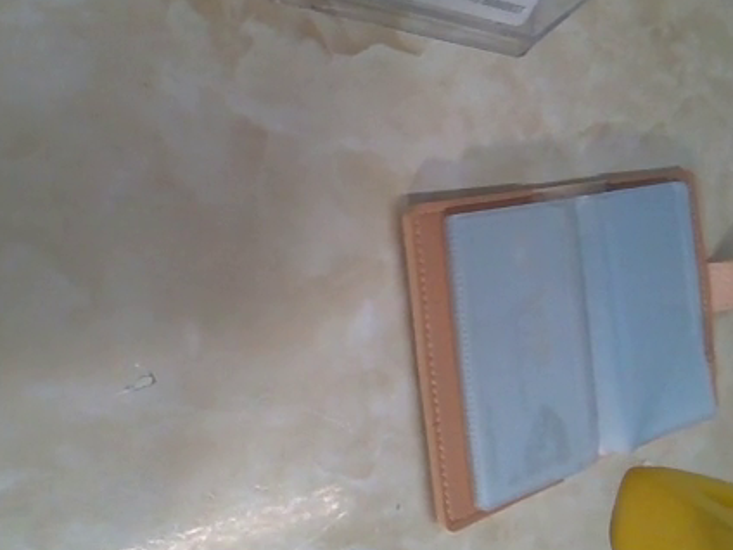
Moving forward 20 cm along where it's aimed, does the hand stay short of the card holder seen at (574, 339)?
no
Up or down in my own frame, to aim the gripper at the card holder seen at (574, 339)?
down
